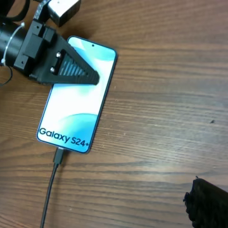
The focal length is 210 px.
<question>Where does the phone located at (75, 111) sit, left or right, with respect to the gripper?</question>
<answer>The phone located at (75, 111)? left.</answer>
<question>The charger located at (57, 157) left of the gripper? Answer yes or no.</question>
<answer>Yes</answer>
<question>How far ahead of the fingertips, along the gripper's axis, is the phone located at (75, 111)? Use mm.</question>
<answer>Close to 202 millimeters.</answer>
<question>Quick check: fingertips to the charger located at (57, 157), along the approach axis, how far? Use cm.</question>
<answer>16.8 centimeters in the pointing direction.</answer>
